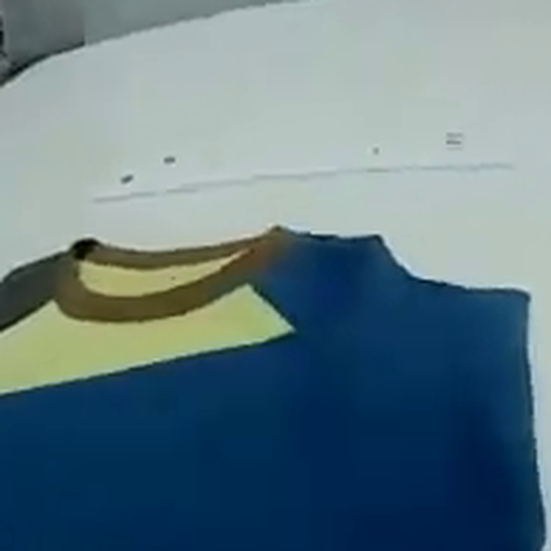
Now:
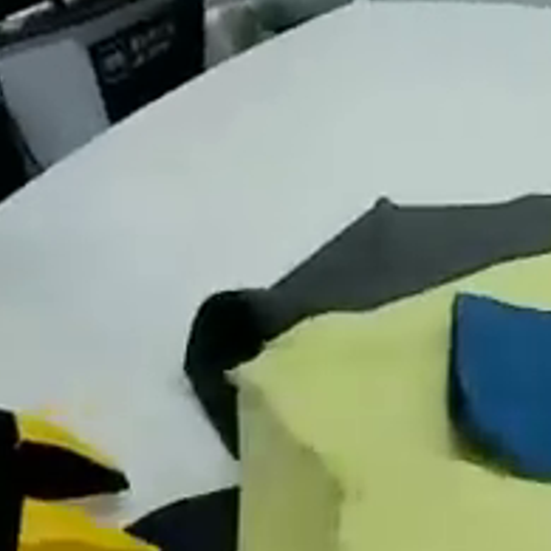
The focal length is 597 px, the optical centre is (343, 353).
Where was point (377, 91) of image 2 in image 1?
out of view
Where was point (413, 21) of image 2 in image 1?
[72, 71]
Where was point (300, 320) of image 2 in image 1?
out of view
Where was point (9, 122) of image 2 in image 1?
out of view
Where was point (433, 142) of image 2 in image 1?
out of view
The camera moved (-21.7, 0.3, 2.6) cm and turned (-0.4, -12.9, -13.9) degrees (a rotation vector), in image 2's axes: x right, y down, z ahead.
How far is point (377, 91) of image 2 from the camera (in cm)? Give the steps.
Same point in image 1: out of view, so can't triangulate
Depth ≈ 52.6 cm
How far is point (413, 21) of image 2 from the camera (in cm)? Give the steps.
Same point in image 1: (72, 71)
Lens distortion: too large to triangulate
Depth ≈ 77.5 cm
